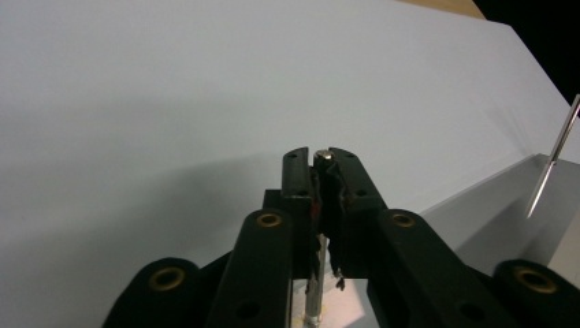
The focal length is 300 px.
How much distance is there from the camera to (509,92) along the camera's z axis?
350 mm

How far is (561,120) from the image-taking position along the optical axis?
0.40 metres

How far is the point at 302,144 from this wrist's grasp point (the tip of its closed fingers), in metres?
0.06

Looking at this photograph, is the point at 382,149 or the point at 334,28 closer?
the point at 382,149

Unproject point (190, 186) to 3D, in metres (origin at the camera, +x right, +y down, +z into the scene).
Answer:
(-0.042, 0.009, 0.126)

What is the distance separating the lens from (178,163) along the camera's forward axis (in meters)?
0.13

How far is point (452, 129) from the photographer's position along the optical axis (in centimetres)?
24.8

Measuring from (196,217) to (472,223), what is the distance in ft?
0.60

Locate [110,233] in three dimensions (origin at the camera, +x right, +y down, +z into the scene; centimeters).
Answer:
(-6.4, 2.5, 10.6)

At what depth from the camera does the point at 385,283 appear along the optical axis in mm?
68

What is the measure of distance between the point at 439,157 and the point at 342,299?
0.484 ft

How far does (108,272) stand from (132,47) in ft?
0.34

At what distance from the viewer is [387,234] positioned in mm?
66

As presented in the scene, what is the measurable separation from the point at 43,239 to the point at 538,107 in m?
0.49

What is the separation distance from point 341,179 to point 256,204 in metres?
0.06

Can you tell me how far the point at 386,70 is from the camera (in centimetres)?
23.9

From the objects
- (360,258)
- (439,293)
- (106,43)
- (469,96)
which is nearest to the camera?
(439,293)

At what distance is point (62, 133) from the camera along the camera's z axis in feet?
0.37

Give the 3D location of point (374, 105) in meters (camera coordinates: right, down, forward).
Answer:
(0.060, -0.042, 0.211)

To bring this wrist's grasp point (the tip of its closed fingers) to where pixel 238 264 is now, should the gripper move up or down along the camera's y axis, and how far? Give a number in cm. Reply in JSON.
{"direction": "down", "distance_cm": 1.8}

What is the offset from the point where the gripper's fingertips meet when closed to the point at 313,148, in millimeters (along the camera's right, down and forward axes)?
(3, -11, 56)

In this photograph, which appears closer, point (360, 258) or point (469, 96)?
point (360, 258)

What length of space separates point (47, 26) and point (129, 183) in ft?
0.26

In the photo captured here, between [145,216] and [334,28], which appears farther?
[334,28]

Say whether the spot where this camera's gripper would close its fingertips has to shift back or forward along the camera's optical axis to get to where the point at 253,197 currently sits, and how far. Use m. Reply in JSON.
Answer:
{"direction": "forward", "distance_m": 0.026}

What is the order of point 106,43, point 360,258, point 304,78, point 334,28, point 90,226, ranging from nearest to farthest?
point 360,258 → point 90,226 → point 106,43 → point 304,78 → point 334,28

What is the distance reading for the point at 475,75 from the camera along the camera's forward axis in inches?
12.65
